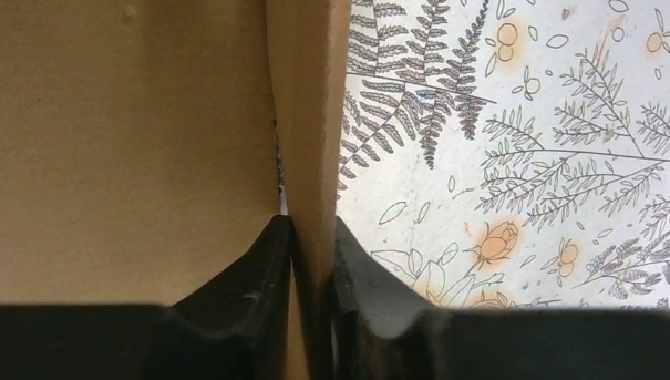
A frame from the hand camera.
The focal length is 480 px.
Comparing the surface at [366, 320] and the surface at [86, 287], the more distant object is the surface at [86, 287].
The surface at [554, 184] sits 20.7 cm from the camera.
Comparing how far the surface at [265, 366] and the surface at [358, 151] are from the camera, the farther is the surface at [358, 151].
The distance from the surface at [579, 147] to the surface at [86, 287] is 19.4 cm.
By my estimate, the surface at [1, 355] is 3.1 cm from the camera.
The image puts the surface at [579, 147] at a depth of 20.6 cm.
